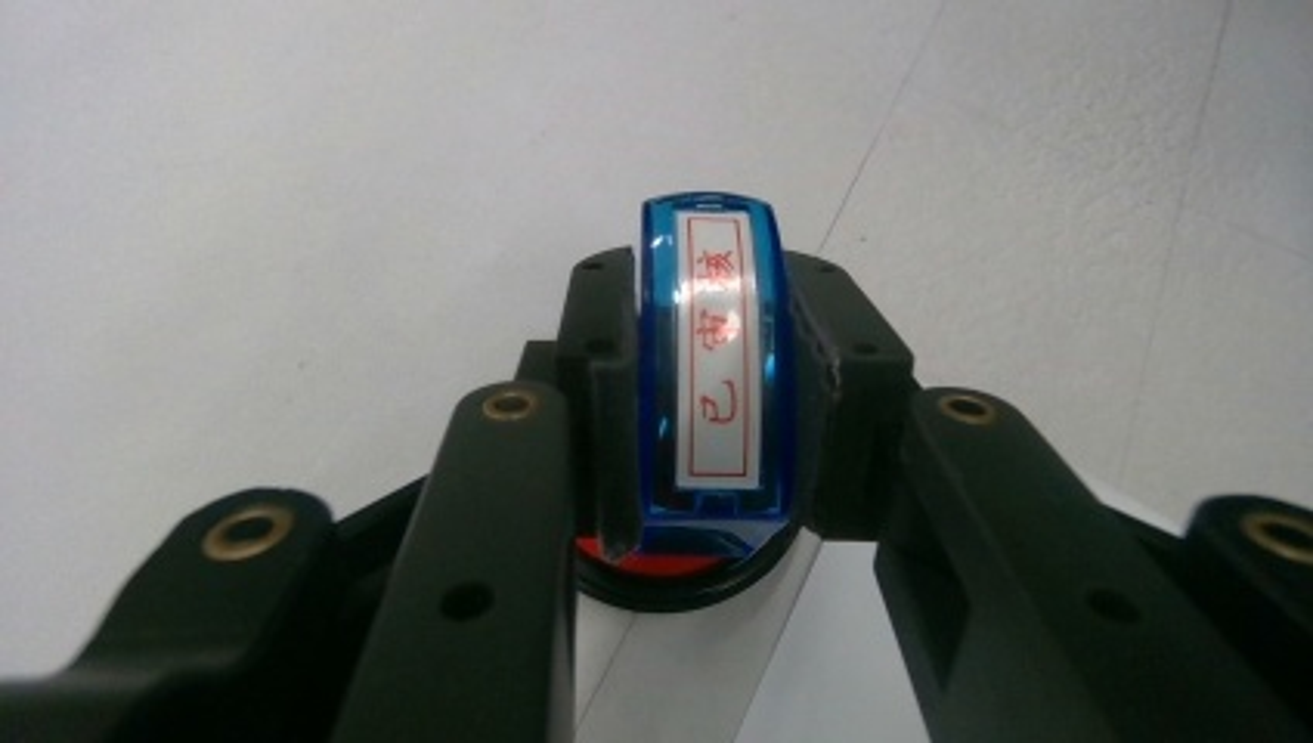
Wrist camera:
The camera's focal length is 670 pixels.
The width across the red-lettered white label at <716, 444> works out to 0.4 inches.
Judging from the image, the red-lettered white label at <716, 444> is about 1.7 inches long.
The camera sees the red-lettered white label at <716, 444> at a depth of 3.9 inches.
